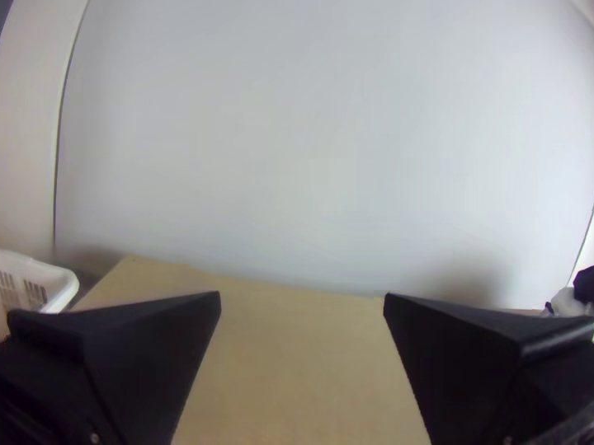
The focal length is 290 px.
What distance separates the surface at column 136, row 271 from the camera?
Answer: 47.8 cm.
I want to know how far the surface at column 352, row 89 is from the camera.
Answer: 55.5 cm.
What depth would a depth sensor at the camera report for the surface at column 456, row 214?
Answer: 65.5 cm.
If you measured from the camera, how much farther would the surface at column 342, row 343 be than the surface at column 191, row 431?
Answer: 20.8 cm.
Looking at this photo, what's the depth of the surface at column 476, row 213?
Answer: 65.8 cm.
